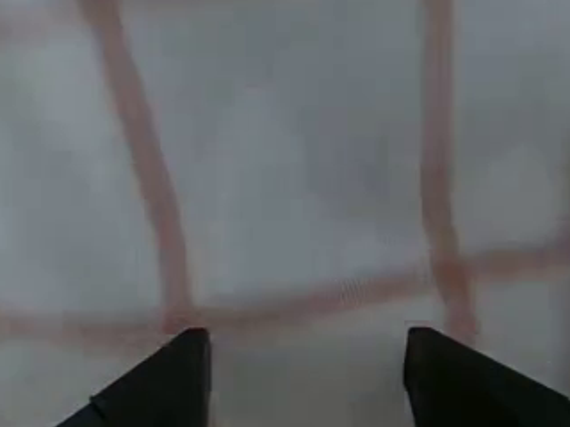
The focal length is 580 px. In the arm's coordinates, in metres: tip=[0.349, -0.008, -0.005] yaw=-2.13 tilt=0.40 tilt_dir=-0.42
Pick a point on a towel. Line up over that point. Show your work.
Towel: at (298, 319)
Spot straight below the gripper: (310, 350)
Error right in the picture ≈ -0.003 m
Error up in the picture ≈ 0.006 m
Picture right, in the arm's axes = (cos(yaw), sin(yaw)) = (cos(-2.13), sin(-2.13)) = (-0.531, -0.848)
Picture up, in the arm's axes = (-sin(yaw), cos(yaw)) = (0.848, -0.531)
Move = error right × picture right + error up × picture up = -0.003 × (-0.531, -0.848) + 0.006 × (0.848, -0.531) = (0.007, -0.001) m
New position = tip + move = (0.349, -0.008) + (0.007, -0.001) = (0.356, -0.009) m
Length of the move = √(0.007² + (-0.001)²) = 0.007 m
Lined up before the move (within 0.02 m)? 0.007 < 0.02, so yes
